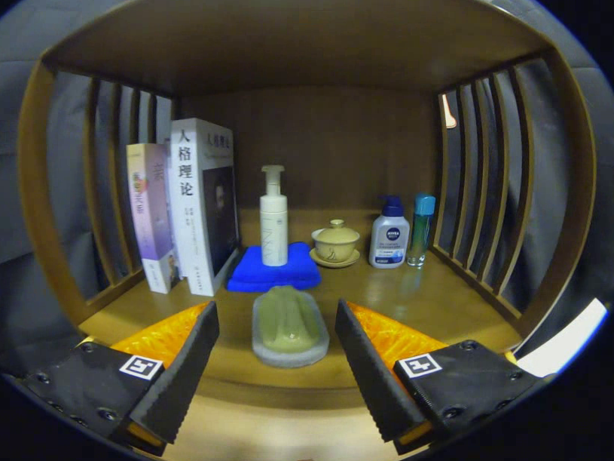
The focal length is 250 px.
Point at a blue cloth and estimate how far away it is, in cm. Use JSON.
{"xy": [256, 276], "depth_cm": 33.8}
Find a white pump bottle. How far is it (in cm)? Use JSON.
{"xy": [273, 204], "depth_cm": 37.1}
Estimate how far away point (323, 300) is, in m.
0.307
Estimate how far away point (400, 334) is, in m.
0.095
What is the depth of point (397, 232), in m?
0.365
